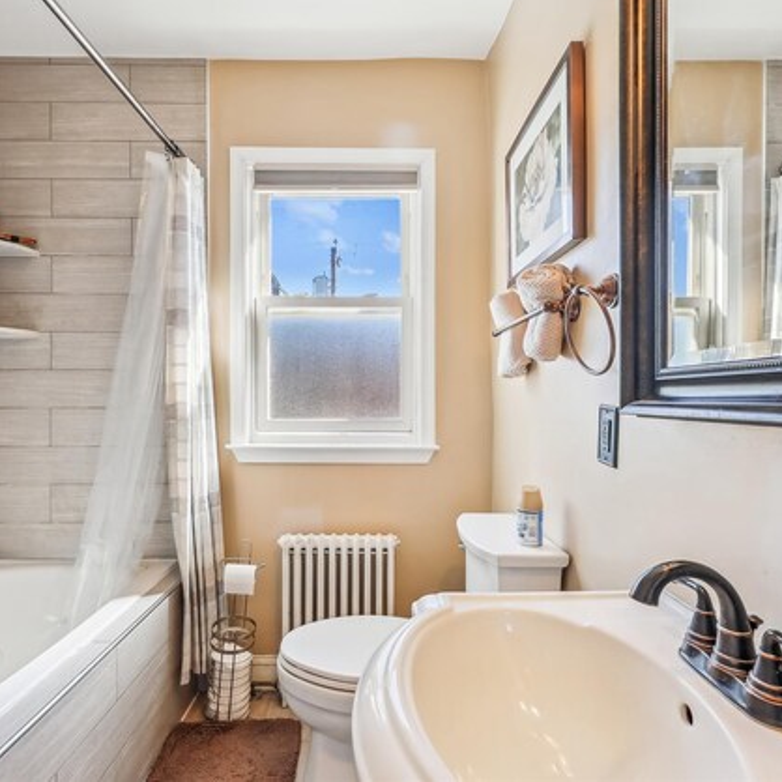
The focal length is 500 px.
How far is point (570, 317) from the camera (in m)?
1.037
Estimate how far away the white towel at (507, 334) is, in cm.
150.0
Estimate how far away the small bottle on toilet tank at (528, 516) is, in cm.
128.7
